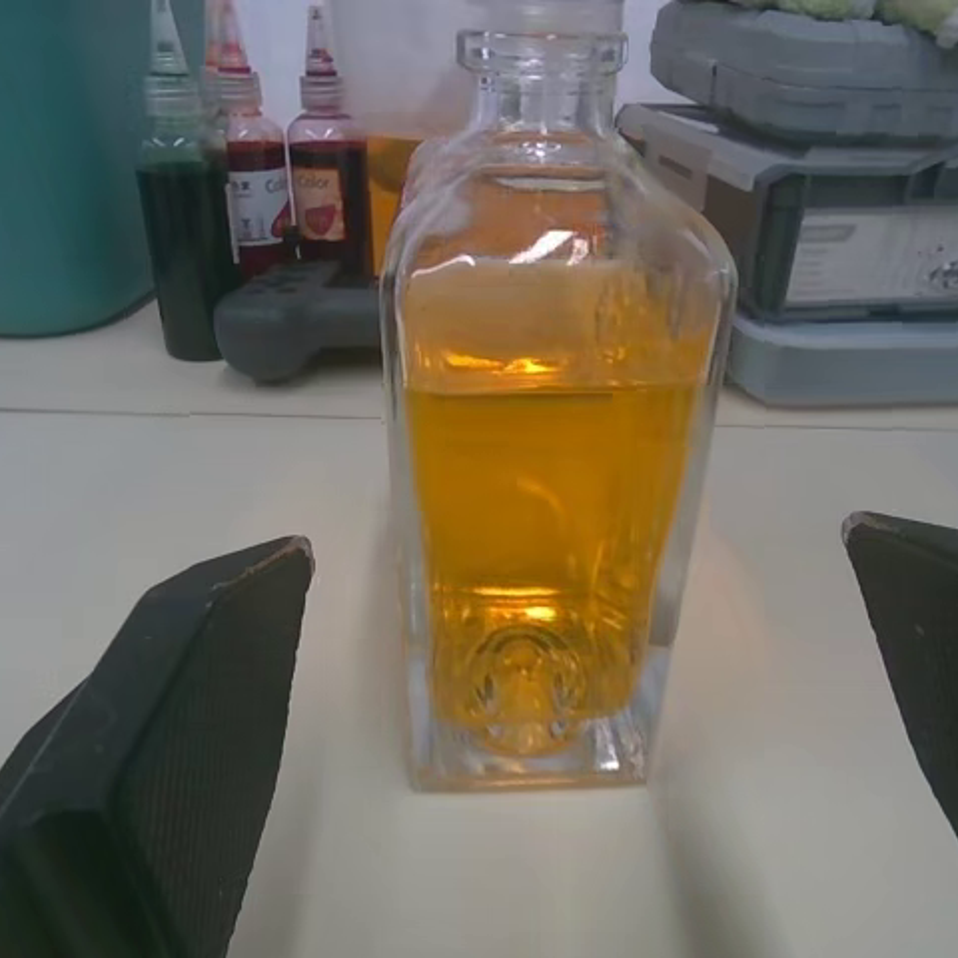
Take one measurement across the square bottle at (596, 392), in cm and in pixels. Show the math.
Actual span ≈ 5.3 cm
Endpoints: (388, 400), (719, 388)
Apparent span = √((719 − 388)² + (400 − 388)²) = 331 px
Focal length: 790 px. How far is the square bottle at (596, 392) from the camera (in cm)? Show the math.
Distance = focal length × actual span / apparent span = 790 × 5.3 / 331 = 12.6 cm
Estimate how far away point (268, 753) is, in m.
0.082
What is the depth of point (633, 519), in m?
0.135
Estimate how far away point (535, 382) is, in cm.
12.1
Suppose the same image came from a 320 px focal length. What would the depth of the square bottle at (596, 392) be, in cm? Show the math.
Distance = focal length × actual span / apparent span = 320 × 5.3 / 331 = 5.1 cm
